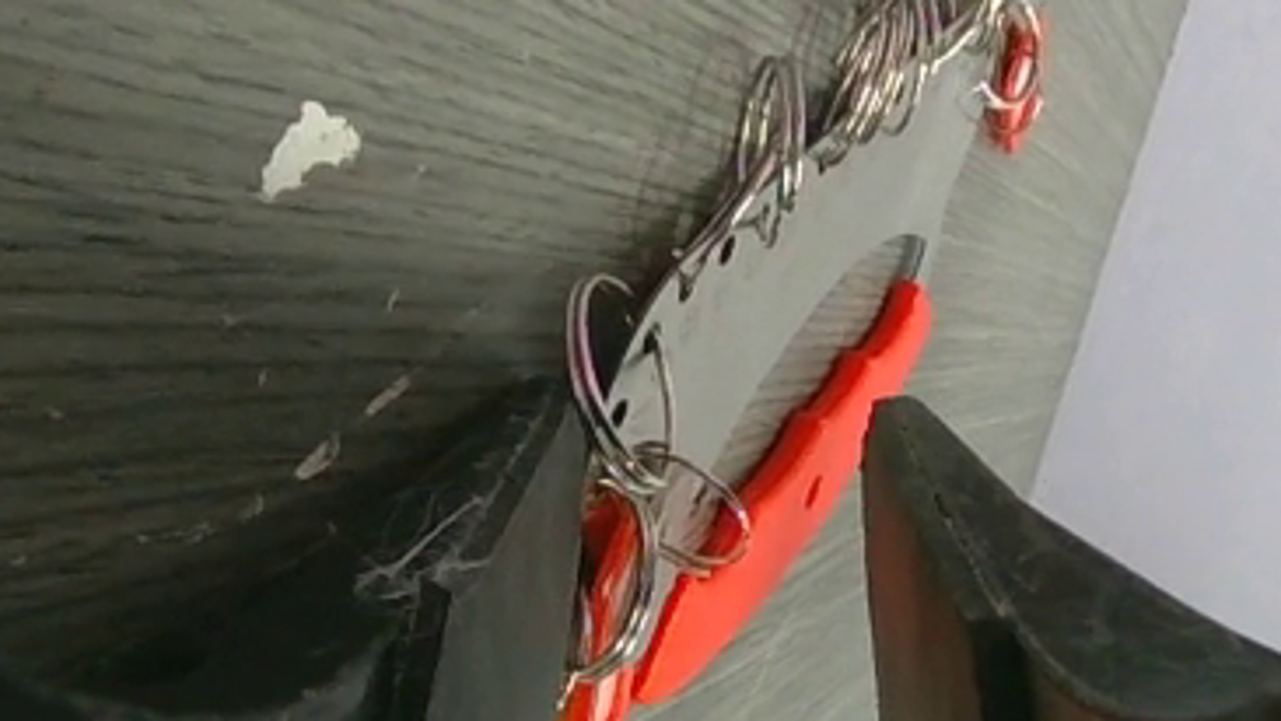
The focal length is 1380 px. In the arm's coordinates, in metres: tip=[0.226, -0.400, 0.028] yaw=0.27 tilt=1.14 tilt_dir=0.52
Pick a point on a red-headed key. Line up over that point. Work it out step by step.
Red-headed key: pixel (792, 491)
Going straight down, the gripper lands at: (609, 380)
Offset right in the picture: about 0.048 m
Offset up in the picture: about -0.062 m
Picture right, in the arm's axes = (cos(yaw), sin(yaw)) = (cos(0.27), sin(0.27)) = (0.964, 0.267)
Picture up, in the arm's axes = (-sin(yaw), cos(yaw)) = (-0.267, 0.964)
Move = offset right * picture right + offset up * picture up = 0.048 * (0.964, 0.267) + (-0.062) * (-0.267, 0.964) = (0.063, -0.047) m
New position = tip + move = (0.226, -0.400) + (0.063, -0.047) = (0.289, -0.447) m
Distance to move = sqrt(0.063^2 + (-0.047)^2) = 0.079 m
Already lined up (within 0.02 m)? 0.079 >= 0.02, so no
